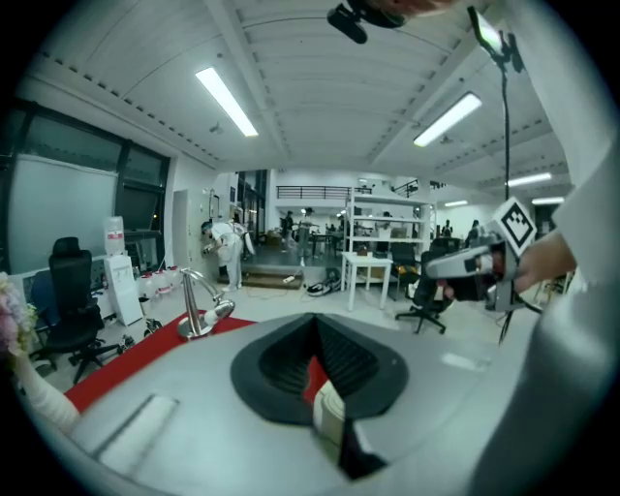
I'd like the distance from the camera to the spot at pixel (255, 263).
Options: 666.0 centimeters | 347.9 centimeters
347.9 centimeters
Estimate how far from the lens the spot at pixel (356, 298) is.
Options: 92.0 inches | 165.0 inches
92.0 inches
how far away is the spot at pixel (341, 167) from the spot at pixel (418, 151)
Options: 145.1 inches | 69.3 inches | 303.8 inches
69.3 inches
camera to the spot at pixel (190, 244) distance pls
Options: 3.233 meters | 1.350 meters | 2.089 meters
2.089 meters
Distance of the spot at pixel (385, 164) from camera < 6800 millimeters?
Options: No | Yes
Yes
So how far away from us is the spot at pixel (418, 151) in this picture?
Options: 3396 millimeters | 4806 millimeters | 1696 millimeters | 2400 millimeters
2400 millimeters
